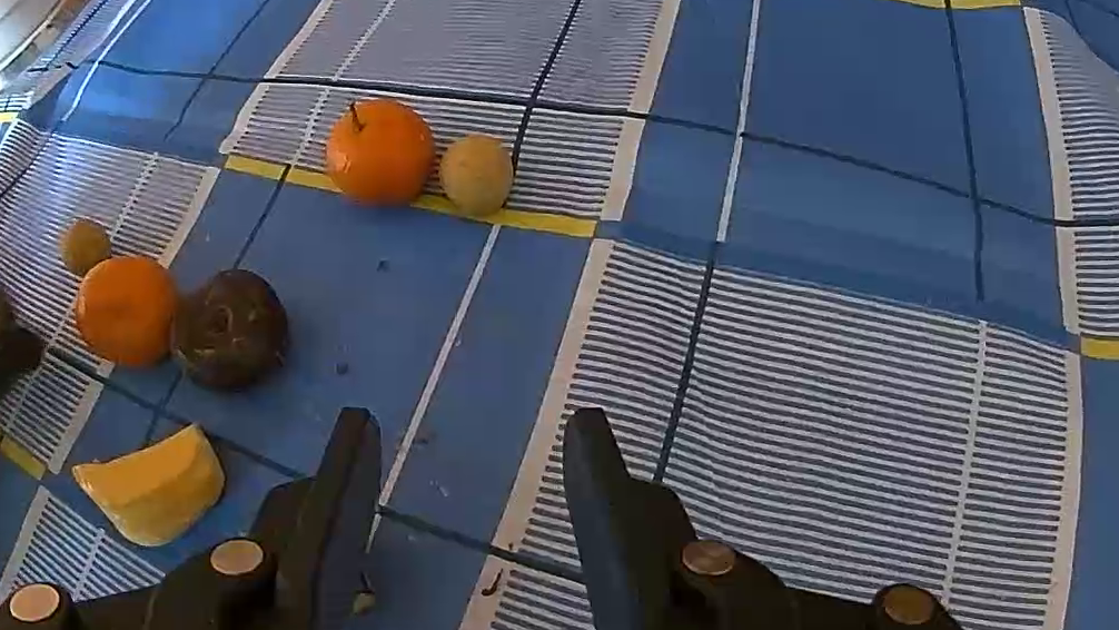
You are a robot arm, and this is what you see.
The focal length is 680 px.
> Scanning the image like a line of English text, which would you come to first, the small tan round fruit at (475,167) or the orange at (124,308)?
the orange
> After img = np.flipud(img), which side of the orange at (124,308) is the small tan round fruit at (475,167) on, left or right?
right
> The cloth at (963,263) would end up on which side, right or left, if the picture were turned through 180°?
left
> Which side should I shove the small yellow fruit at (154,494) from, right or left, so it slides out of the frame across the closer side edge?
right
